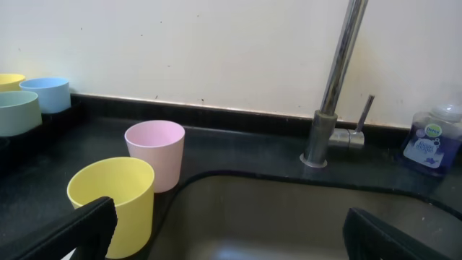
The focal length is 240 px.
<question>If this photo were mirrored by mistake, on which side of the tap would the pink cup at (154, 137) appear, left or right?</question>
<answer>right</answer>
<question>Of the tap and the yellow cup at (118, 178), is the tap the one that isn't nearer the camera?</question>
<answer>yes</answer>
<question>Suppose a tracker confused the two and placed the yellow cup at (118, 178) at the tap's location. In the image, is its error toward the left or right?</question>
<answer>right</answer>
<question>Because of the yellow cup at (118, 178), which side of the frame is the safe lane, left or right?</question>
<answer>right</answer>
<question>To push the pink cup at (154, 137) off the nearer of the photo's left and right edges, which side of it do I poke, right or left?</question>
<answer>right</answer>
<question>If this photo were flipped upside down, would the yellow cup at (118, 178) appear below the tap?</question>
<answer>no</answer>
